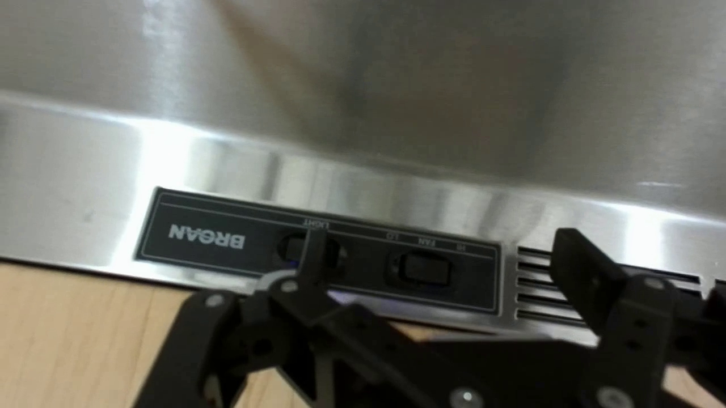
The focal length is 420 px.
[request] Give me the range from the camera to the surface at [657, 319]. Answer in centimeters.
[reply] 9.5 cm
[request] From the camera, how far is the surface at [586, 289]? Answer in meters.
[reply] 0.137 m
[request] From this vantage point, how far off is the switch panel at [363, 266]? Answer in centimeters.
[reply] 16.8 cm
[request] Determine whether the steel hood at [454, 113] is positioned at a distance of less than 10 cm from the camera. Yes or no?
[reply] no
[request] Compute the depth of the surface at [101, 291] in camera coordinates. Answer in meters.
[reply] 0.158 m
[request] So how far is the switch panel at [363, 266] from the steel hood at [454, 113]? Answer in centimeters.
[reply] 6.9 cm
